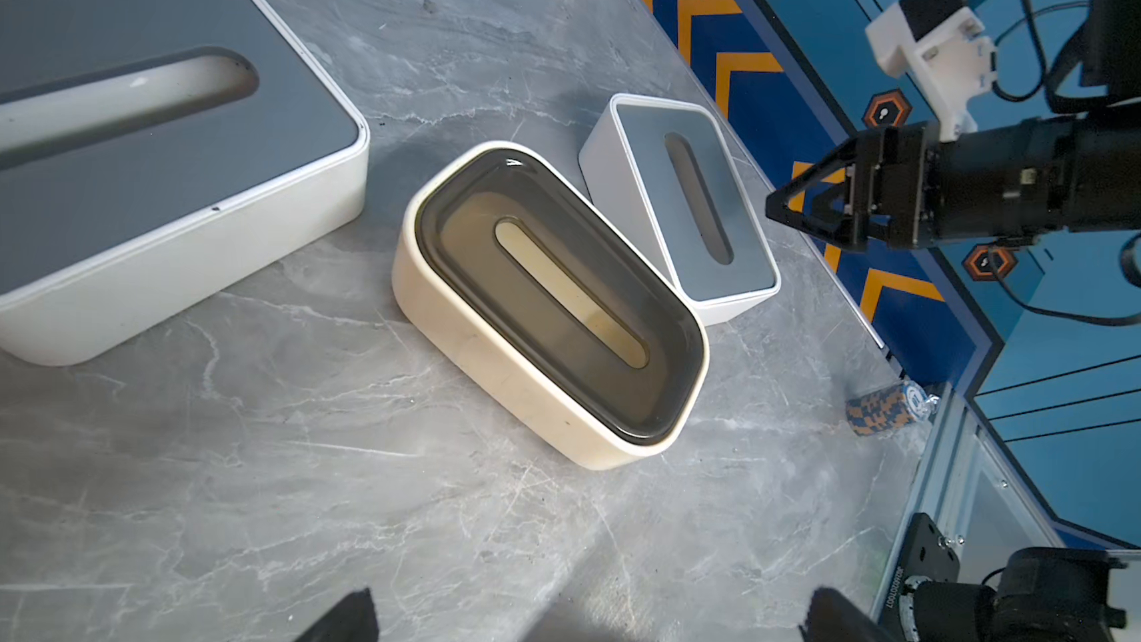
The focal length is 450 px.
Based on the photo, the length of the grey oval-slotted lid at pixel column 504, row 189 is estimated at 18.9 cm.
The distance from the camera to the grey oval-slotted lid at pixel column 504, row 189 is 27.3 cm.
